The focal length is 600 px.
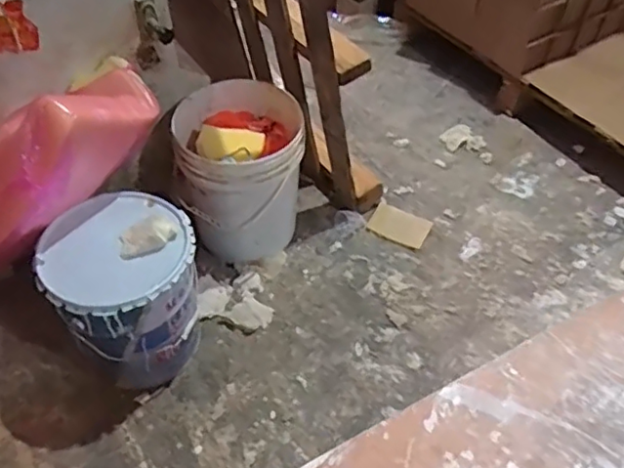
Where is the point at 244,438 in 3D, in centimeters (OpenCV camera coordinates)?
(-13.9, 41.9, 123.4)

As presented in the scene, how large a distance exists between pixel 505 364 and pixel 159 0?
1003 mm

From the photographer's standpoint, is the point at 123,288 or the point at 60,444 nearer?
the point at 123,288

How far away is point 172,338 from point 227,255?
0.32 meters

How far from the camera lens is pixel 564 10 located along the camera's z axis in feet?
5.90

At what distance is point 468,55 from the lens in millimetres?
2028

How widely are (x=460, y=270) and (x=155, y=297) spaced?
800 millimetres

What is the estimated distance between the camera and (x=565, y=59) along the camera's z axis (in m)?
1.97

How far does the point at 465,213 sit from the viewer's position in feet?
5.52

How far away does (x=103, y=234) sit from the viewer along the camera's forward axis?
3.793 ft

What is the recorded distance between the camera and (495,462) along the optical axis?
521 millimetres

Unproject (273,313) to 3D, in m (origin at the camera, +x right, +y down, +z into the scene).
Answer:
(-0.093, 0.190, 1.450)

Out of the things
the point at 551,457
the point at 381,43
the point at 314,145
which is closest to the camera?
the point at 551,457

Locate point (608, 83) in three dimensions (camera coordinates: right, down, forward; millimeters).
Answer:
(927, -472, 1970)

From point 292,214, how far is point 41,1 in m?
0.77

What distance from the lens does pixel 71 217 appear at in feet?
3.89

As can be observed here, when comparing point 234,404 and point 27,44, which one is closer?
point 27,44

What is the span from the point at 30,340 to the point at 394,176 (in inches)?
42.33

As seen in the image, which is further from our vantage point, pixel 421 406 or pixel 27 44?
pixel 27 44

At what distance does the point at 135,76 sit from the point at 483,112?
117.9 cm

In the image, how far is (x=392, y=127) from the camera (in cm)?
200.5

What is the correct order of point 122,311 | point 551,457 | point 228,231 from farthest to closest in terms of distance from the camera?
point 228,231, point 122,311, point 551,457

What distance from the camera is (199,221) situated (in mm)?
1408
